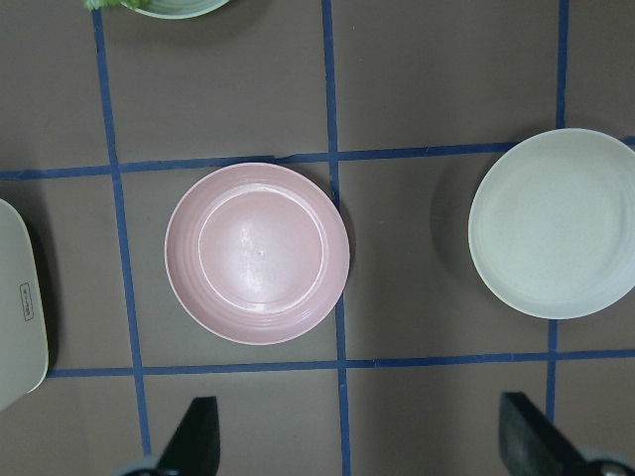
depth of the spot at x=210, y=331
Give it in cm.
about 54.3cm

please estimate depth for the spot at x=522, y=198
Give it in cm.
about 49.8cm

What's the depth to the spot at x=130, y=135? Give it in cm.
about 50.8cm

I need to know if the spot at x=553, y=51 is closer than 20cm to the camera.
no

